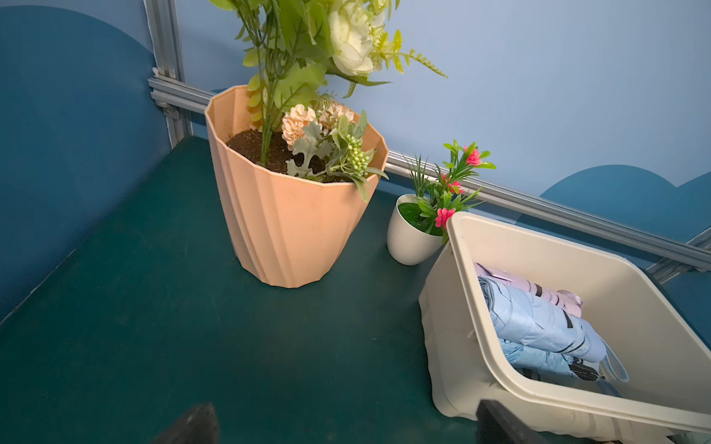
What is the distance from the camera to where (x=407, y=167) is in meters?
0.552

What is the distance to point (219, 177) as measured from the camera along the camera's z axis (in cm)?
27.8

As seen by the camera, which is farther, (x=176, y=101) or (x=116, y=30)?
(x=176, y=101)

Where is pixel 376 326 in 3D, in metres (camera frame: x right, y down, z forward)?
(0.028, 0.132, 0.357)

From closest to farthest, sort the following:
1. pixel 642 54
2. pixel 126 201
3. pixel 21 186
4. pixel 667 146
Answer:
pixel 21 186
pixel 126 201
pixel 642 54
pixel 667 146

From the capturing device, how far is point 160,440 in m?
0.067

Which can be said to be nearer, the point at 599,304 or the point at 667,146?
the point at 599,304

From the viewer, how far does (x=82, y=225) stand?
1.193 ft

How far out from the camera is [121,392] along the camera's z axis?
23.2 cm

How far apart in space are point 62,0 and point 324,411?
49.7cm

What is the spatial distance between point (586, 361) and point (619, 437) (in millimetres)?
105

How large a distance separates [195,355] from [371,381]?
19.4 centimetres

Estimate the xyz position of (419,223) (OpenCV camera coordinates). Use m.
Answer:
(0.100, 0.006, 0.438)

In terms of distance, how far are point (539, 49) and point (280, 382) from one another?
56.8 centimetres

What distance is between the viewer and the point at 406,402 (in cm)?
30.1

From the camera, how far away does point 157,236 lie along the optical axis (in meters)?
0.356

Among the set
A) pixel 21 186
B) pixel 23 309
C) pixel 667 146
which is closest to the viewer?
pixel 23 309

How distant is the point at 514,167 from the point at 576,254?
9.43 inches

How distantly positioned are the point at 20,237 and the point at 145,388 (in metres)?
0.223

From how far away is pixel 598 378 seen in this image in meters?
0.314

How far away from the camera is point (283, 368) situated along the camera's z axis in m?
0.288

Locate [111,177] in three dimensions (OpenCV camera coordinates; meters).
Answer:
(-0.364, -0.061, 0.402)

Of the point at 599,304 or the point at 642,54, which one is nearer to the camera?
the point at 599,304
